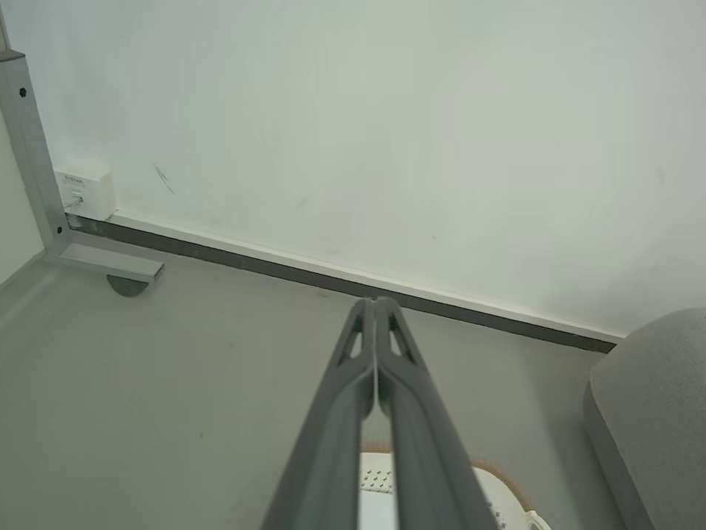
Q1. What's the extra depth of the surface at (129, 225) beyond the surface at (112, 377) (centimeters)? Format: JSON
A1. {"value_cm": 15.7}

Q2. Please tell me the depth of the surface at (211, 23) as seen from the camera. In centimeters, please. Format: JSON
A2. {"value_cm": 47.5}

Q3. Does the gap between the lens and the surface at (141, 433) exceed 20 cm? Format: JSON
A3. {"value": true}

Q4. I'd like the distance from the camera to the surface at (82, 411). In centimeters, please. Format: JSON
A4. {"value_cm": 46.8}

Q5. distance camera the surface at (301, 211)
In centimeters, please. Format: JSON
A5. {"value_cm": 65.0}

Q6. the depth at the surface at (9, 353) (centimeters)? Format: JSON
A6. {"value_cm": 49.7}

Q7. Compute the norm of the vector from the surface at (129, 225) to the surface at (82, 411). In centimeters, please. Format: JSON
A7. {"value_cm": 33.6}

